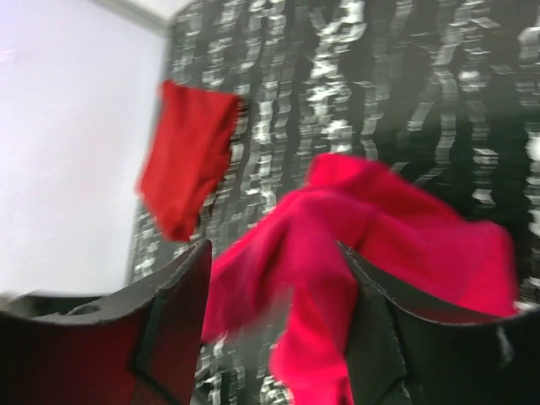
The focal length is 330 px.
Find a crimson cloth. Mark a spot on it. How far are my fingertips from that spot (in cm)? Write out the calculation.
Where the fingertips would meet: at (269, 249), depth ≈ 14.9 cm
Crimson cloth: at (188, 160), depth ≈ 54.3 cm
Ahead = object depth - fingertip depth = 54.3 - 14.9 = 39.4 cm
Right of the fingertips ≈ -13.8 cm
Down from the fingertips ≈ -9.4 cm
Distance = sqrt(ahead^2 + right^2 + down^2) = sqrt(39.4^2 + (-13.8)^2 + (-9.4)^2) = 42.8 cm
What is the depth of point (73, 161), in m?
0.703
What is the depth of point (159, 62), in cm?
77.8
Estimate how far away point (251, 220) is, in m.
0.453
